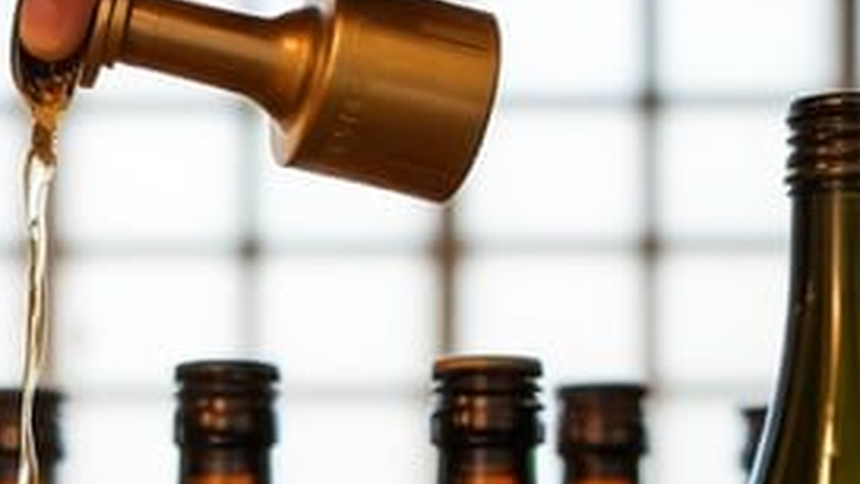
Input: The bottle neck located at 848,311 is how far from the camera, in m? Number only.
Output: 0.943
